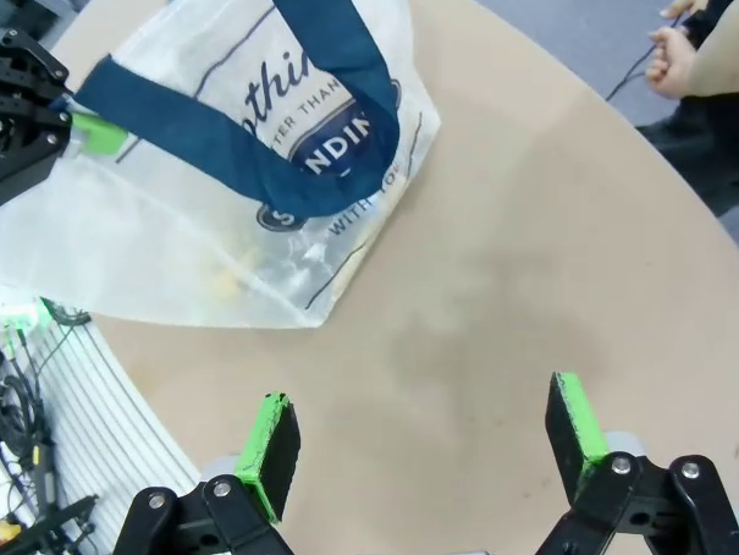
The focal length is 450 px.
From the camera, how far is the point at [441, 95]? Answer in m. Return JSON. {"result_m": 0.455}
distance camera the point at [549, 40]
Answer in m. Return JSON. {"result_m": 1.382}
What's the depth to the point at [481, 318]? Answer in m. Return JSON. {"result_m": 0.413}
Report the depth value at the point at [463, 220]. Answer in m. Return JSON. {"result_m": 0.431}
